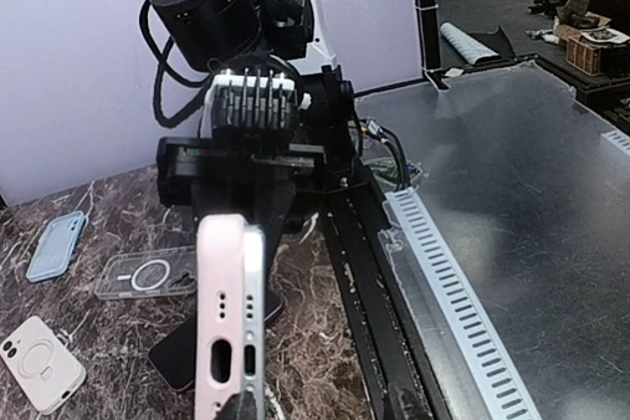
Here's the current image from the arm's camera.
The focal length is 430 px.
Query: To make the centring error on the pink phone case at (219, 239) worse, should the camera be rotated left or right?
1) left
2) right
Result: 2
Query: If something struck the pink phone case at (219, 239) on its right as seen in the photo, would the pink phone case at (219, 239) move toward the middle or the edge of the frame?
1) the middle
2) the edge
Result: 2
